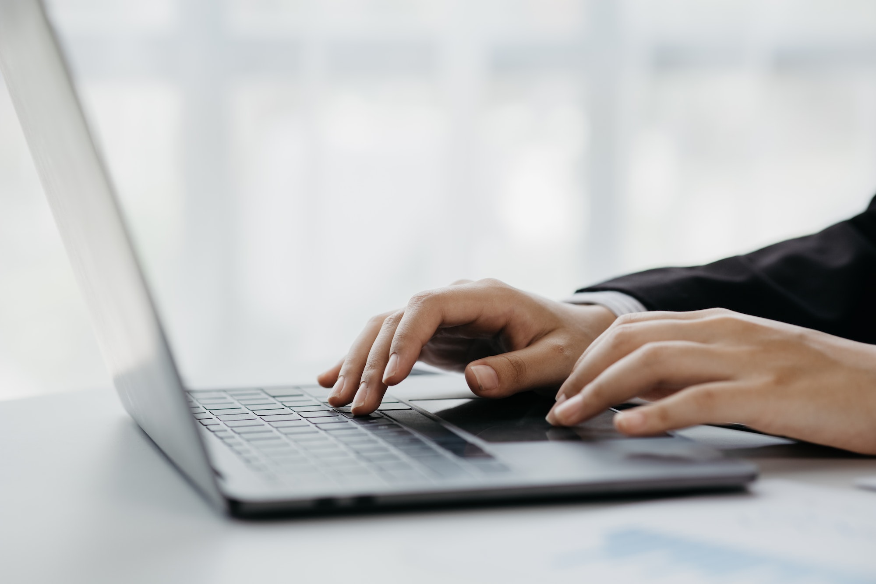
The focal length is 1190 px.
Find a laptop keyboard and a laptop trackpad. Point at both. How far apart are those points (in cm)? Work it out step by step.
Laptop keyboard: pixel (338, 439), depth ≈ 46.4 cm
Laptop trackpad: pixel (516, 420), depth ≈ 50.3 cm
Gap in the image plane ≈ 7.2 cm
Depth gap = 50.3 - 46.4 = 3.9 cm
Straight-line distance = √(gap in the image plane² + depth gap²) = √(7.2² + 3.9²) = 8.2 cm
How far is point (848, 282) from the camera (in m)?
0.653
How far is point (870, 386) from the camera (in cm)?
48.8
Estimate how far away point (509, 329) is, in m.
0.610
